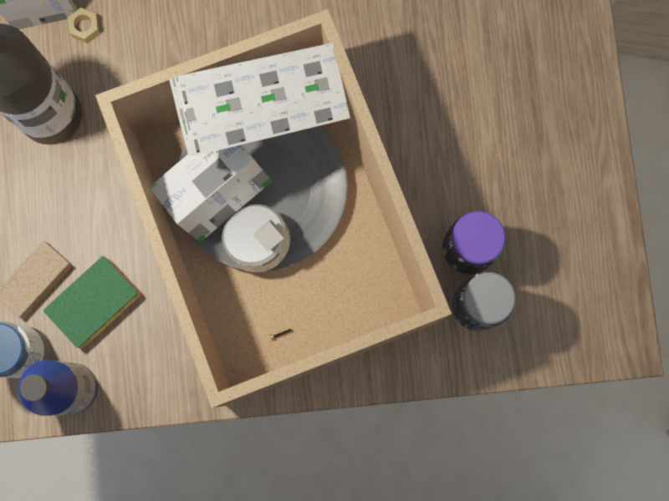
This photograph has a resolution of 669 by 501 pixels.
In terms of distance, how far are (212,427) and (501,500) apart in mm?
580

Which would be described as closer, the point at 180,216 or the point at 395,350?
the point at 180,216

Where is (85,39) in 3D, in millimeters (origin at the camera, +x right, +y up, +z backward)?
(-340, 289, -1426)

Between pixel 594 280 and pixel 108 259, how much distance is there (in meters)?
0.651

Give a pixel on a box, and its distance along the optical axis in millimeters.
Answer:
[209, 189], 1295 millimeters

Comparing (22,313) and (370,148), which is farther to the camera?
(22,313)

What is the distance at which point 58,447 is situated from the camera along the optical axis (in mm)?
2037

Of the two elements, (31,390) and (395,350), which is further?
(395,350)

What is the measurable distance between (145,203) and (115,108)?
0.136 metres

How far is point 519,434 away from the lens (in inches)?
80.46

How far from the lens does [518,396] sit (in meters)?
2.054

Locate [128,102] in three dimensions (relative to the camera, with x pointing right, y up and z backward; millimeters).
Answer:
(-253, 182, -1281)

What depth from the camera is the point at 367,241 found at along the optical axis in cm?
140.2

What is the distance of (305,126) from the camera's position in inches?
49.52

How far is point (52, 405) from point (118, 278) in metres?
0.208

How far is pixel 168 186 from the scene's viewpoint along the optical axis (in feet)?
4.302

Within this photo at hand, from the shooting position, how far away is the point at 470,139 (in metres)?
1.424

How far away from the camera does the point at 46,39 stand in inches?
56.75
